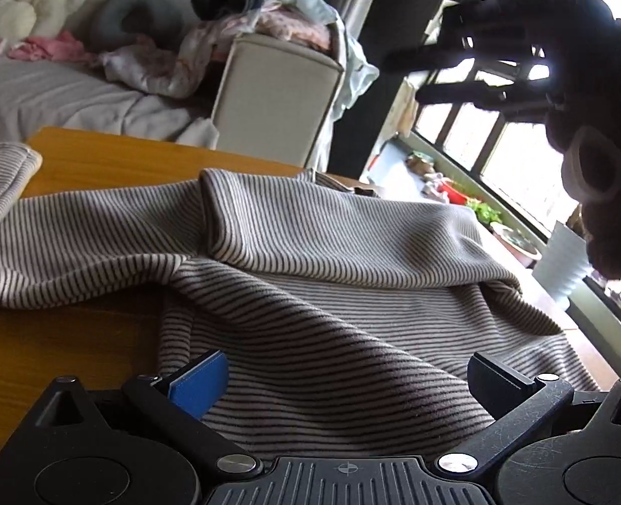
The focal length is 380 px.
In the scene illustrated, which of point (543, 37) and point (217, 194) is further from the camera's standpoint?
point (217, 194)

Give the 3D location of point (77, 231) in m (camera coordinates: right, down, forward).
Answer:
(-0.147, -0.014, 0.203)

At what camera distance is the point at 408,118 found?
5.458 ft

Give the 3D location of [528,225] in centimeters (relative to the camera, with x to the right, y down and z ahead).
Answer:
(144.4, -19.2, 220.7)

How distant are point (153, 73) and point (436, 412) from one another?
0.906m

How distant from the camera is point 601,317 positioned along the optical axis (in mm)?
1546

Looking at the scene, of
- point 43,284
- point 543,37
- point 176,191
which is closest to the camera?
point 543,37

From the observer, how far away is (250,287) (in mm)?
184

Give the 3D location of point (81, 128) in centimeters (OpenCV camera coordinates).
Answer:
(-48.6, -26.0, 65.3)

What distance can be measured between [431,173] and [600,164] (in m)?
3.031

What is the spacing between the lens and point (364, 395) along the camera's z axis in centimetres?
14.8

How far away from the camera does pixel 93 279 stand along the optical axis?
0.555 ft

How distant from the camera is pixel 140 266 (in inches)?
7.21

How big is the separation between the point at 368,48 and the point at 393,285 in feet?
3.810

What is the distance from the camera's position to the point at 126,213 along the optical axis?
224 mm

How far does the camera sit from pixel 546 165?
2252 millimetres

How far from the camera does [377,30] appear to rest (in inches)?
44.02

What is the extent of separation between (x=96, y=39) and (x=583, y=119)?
1330 millimetres

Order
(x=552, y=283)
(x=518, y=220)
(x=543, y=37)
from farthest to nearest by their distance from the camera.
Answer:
(x=518, y=220) > (x=552, y=283) > (x=543, y=37)

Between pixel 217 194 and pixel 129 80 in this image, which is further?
pixel 129 80

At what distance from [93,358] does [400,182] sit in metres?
2.665

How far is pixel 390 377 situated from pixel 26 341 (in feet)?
0.560

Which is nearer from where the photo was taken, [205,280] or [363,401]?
[363,401]
